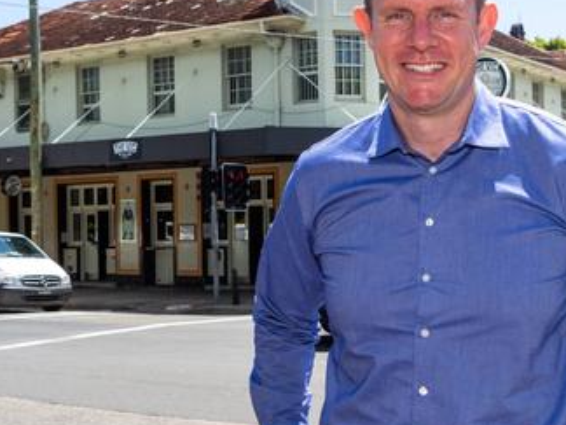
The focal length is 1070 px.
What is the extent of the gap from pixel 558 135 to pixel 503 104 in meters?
0.17

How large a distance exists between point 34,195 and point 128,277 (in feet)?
20.6

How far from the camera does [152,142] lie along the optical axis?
27781 millimetres

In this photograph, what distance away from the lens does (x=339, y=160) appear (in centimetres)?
239

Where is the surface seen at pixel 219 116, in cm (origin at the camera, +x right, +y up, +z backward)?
(-173, 263, -2931)

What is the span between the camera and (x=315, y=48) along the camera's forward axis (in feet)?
91.3

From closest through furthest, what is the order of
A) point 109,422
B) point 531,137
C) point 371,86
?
point 531,137
point 109,422
point 371,86

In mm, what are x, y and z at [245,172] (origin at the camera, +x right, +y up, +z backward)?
(-846, 918, -24382)

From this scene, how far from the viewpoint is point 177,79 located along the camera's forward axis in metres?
30.5

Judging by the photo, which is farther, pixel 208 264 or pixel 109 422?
pixel 208 264

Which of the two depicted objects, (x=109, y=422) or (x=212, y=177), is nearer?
(x=109, y=422)

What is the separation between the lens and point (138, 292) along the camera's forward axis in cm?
2929

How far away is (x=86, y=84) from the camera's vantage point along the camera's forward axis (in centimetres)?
3281

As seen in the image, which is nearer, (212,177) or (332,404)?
(332,404)

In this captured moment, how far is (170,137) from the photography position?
2740cm

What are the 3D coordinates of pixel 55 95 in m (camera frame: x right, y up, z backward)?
(-7.01, 3.62, -33.49)

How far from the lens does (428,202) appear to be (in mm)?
2237

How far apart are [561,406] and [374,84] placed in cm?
2634

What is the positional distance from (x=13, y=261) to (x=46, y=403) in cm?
1394

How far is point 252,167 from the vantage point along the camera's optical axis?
29.5 meters

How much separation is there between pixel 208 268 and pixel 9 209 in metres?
8.67

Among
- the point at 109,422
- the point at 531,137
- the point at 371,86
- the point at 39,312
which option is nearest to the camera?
the point at 531,137

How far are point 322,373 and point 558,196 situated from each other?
31.5 feet
